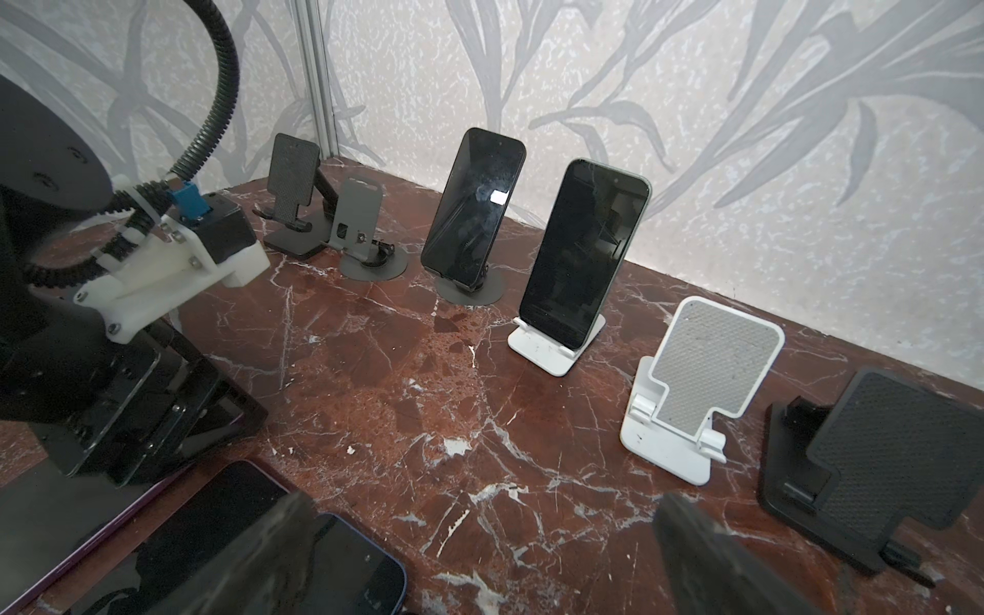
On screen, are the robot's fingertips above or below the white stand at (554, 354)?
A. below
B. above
A

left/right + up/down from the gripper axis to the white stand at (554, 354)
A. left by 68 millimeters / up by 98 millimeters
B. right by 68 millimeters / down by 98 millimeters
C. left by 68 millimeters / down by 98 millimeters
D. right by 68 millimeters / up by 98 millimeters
B

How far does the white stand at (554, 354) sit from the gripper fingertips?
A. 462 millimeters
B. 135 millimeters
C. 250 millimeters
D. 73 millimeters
C

